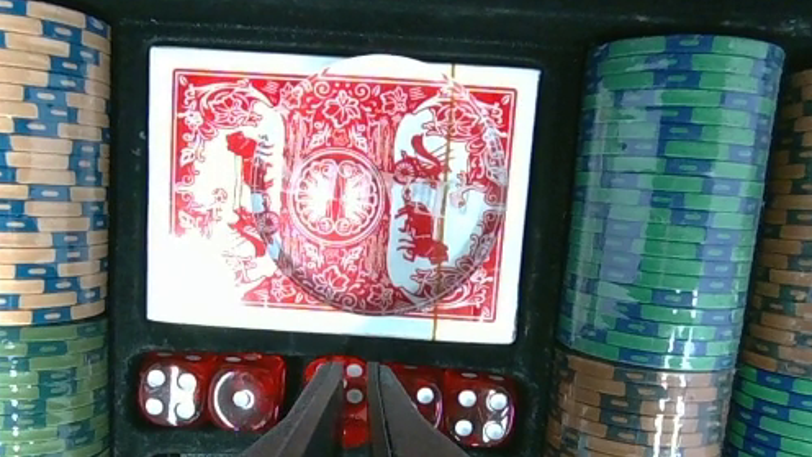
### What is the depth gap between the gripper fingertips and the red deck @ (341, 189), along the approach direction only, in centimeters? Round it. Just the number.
3

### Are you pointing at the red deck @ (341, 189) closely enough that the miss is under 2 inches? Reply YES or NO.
YES

